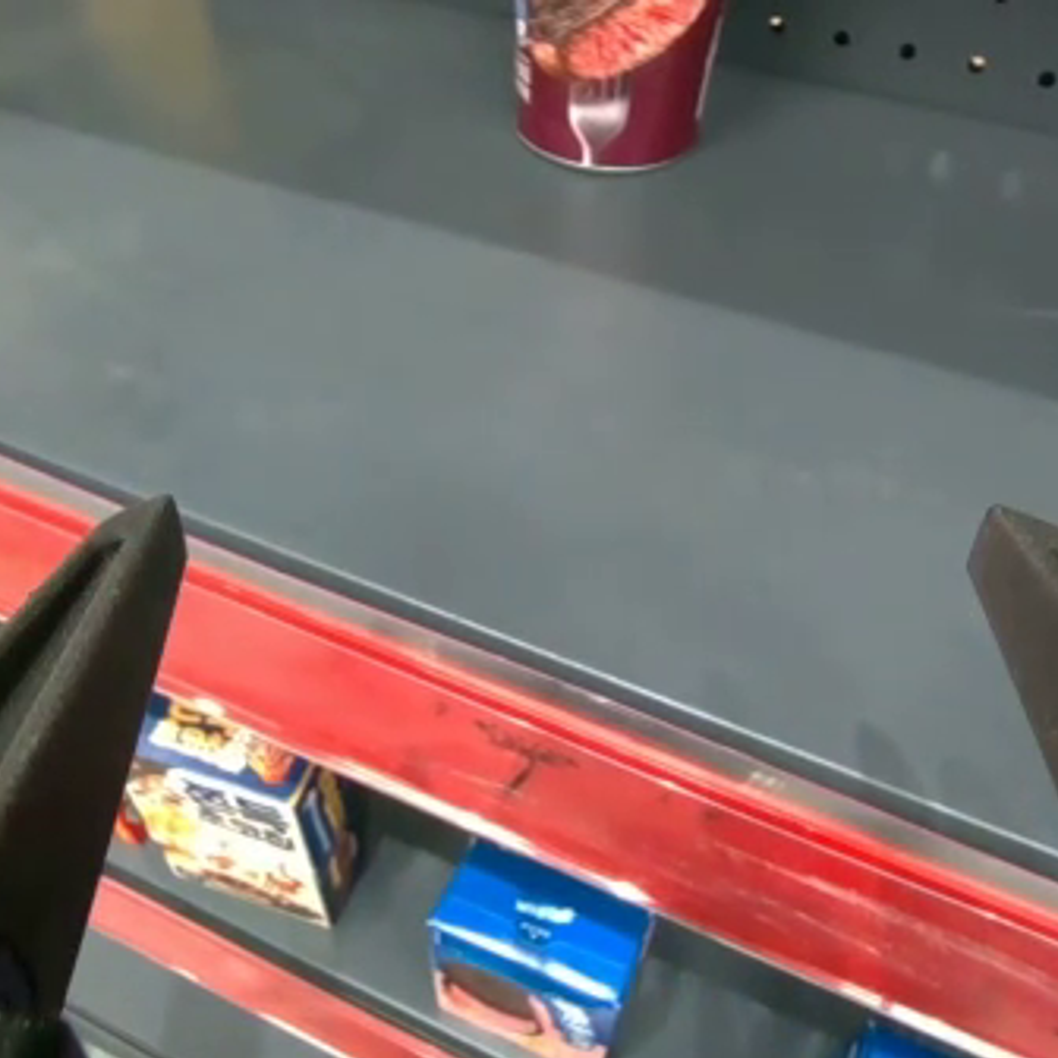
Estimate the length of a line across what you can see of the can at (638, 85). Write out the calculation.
Actual size ≈ 6.9 cm
Edges: (517, 85), (706, 85)
Apparent size = 706 - 517 = 189 px
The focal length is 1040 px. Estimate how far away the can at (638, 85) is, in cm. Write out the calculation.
Distance = focal length × actual size / apparent size = 1040 × 6.9 / 189 = 38.0 cm
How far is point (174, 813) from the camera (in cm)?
53.2
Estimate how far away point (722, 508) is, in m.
0.289
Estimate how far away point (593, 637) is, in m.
0.260
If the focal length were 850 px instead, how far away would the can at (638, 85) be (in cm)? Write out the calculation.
Distance = focal length × actual size / apparent size = 850 × 6.9 / 189 = 31.0 cm
